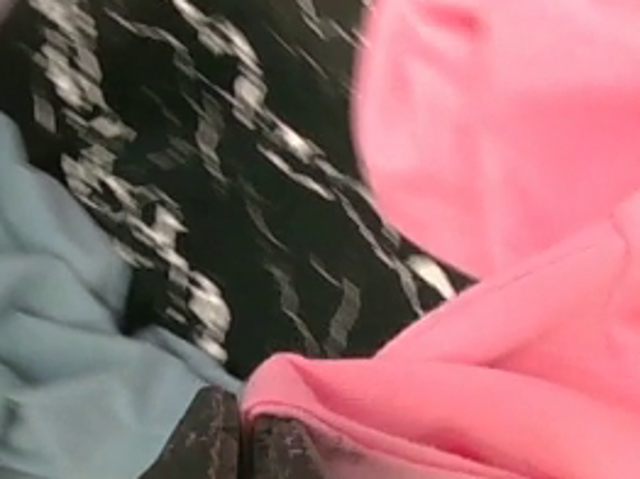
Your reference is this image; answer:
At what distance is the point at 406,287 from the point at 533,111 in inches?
4.34

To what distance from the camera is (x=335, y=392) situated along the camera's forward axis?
15.0 cm

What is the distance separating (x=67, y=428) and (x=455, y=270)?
20.1cm

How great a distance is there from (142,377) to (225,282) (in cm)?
6.2

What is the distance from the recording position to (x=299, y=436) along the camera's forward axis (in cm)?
12.2

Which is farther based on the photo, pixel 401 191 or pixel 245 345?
pixel 245 345

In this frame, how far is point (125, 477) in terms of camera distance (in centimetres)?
10.1

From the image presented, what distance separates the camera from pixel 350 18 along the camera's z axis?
442 mm

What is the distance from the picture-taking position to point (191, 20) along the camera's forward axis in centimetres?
49.9

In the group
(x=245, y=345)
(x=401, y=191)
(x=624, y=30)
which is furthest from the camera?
(x=245, y=345)

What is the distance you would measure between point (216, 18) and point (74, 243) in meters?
0.138

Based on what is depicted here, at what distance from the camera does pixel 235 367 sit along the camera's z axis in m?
0.459

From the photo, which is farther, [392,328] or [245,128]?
[245,128]

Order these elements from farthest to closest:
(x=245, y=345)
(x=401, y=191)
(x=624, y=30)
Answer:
(x=245, y=345), (x=401, y=191), (x=624, y=30)

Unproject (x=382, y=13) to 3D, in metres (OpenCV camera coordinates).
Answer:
(0.024, -0.089, 0.385)

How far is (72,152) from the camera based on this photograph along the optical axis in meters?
0.542

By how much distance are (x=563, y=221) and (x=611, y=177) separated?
0.074 ft

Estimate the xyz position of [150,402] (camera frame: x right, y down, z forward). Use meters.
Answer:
(-0.082, 0.079, 0.454)

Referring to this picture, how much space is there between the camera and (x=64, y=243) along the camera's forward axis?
0.499 metres

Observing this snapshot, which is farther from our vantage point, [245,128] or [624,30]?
[245,128]

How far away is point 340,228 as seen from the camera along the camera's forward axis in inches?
17.06

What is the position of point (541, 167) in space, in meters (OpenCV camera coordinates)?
(0.076, -0.024, 0.334)

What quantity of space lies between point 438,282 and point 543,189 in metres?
0.079
